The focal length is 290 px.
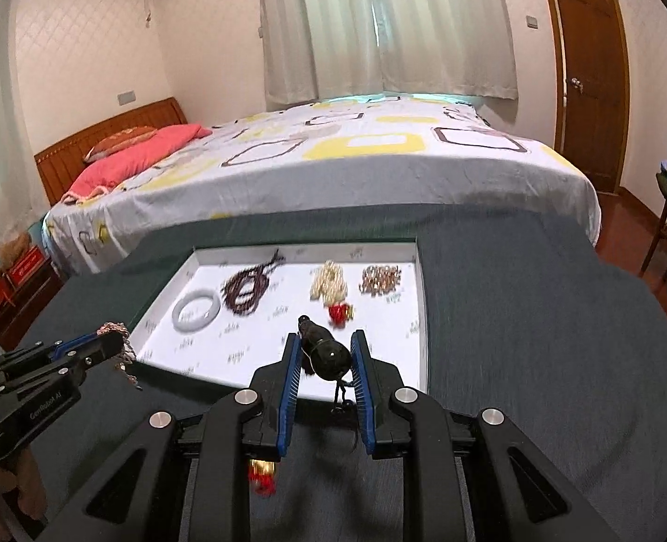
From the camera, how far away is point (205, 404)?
0.23m

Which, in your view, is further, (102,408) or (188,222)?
(188,222)

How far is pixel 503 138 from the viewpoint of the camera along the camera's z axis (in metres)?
0.58

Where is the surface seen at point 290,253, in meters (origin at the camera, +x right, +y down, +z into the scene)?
(-0.057, -0.023, 0.375)

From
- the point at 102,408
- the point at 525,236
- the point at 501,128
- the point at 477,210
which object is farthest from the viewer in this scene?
the point at 501,128

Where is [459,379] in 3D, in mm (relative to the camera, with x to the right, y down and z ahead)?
(109, 93, 217)

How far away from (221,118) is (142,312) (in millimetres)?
2086

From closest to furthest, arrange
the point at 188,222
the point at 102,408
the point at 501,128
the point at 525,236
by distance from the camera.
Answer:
1. the point at 102,408
2. the point at 525,236
3. the point at 188,222
4. the point at 501,128

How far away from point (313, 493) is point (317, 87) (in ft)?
6.44

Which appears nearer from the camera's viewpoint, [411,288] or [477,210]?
[411,288]

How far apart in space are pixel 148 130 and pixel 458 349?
1.76 m

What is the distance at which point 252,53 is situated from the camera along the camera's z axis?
152.8 cm

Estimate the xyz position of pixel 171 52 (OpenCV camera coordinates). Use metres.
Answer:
(-1.293, -1.765, 1.513)

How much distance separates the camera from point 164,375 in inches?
9.07

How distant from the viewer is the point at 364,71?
1434 mm

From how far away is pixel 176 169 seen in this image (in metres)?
0.84

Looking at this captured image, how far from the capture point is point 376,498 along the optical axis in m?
0.15

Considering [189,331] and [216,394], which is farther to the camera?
[189,331]

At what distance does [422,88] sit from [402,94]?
139 mm

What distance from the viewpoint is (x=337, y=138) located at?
0.68 m

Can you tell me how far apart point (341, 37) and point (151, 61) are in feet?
4.96

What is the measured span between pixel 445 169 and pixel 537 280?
0.866 feet

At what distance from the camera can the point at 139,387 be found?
24.4 cm
